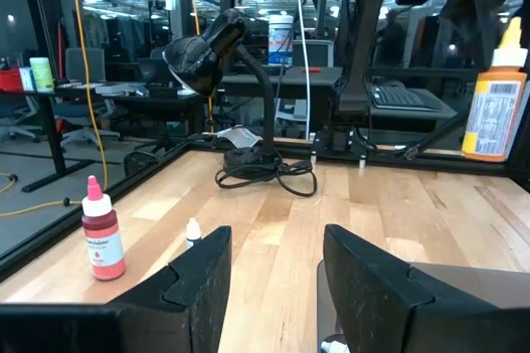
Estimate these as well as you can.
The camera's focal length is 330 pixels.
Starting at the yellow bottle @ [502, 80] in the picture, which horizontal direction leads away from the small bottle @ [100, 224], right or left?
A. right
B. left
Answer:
A.
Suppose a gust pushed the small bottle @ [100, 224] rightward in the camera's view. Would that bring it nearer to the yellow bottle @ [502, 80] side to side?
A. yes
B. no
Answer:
A.
